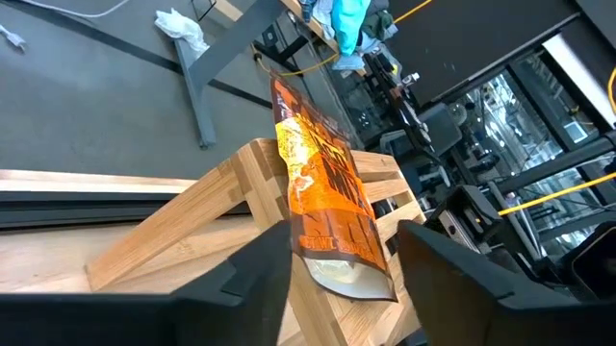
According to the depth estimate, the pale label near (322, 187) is 14.2 centimeters from the camera.
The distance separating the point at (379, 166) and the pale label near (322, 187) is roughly 15.4 centimeters.
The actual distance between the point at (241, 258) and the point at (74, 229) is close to 21.1 centimeters.
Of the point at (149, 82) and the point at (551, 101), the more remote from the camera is the point at (551, 101).
